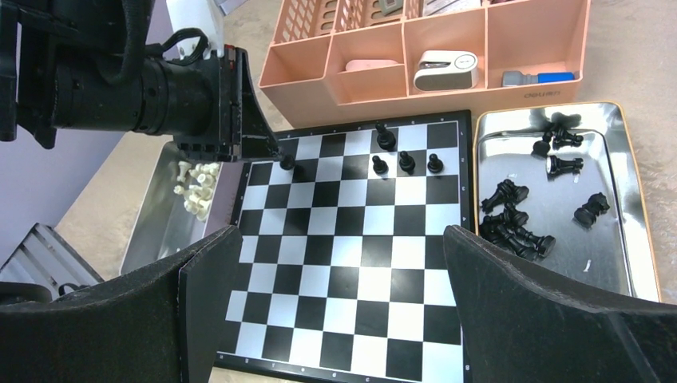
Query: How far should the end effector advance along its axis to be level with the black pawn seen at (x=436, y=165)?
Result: 6.4 in
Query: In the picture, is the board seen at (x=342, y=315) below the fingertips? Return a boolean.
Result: true
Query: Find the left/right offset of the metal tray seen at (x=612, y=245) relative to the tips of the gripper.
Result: 8.9 in right
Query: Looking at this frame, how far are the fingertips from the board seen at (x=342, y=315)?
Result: 8.1 in
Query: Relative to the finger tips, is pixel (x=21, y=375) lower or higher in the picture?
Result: lower
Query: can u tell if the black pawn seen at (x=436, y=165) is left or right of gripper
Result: right
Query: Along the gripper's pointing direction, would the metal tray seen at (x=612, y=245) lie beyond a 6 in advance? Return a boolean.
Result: false
